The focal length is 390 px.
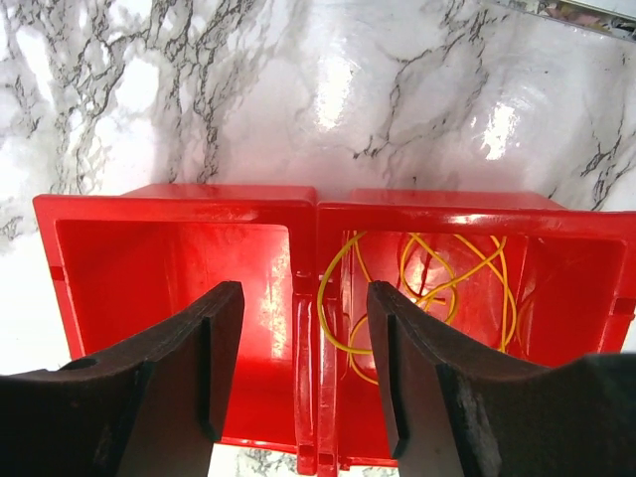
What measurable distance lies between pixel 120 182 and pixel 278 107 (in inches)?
4.42

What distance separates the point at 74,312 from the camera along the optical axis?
0.180 metres

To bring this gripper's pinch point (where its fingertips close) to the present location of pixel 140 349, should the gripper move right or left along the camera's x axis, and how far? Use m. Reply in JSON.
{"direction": "left", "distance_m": 0.032}

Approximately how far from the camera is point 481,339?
0.240 m

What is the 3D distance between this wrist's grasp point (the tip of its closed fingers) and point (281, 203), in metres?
0.035

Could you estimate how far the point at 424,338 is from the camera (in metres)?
0.088

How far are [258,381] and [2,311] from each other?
20.2 centimetres

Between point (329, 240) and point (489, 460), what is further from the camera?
point (329, 240)

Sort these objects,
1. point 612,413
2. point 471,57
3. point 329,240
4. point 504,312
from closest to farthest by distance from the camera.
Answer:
point 612,413 < point 329,240 < point 471,57 < point 504,312

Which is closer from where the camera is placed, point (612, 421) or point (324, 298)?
point (612, 421)

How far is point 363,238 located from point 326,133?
2.52 inches

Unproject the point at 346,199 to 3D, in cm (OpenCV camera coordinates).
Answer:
(1.5, -2.4, 22.7)

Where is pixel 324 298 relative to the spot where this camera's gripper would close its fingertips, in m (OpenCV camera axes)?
(0.008, 0.004, 0.009)

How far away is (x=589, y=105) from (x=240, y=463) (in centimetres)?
33.5

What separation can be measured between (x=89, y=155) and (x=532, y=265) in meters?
0.268

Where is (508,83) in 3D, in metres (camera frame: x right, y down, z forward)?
(0.096, -0.080, 0.197)

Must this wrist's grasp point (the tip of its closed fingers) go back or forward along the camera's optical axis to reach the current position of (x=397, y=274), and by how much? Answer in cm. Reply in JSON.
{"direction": "forward", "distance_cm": 8.6}

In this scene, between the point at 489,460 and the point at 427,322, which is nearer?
the point at 489,460

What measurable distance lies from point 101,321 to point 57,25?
16.9cm

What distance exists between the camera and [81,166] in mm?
244

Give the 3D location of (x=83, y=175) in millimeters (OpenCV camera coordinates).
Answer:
(-150, -41, 246)

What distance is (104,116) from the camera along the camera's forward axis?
0.232 meters

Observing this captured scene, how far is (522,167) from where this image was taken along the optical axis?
0.208 m

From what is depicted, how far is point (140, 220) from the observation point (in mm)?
160

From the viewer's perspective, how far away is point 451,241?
8.77 inches

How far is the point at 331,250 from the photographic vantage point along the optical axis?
15.2cm

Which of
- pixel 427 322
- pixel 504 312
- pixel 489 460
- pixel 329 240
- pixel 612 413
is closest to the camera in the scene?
pixel 612 413
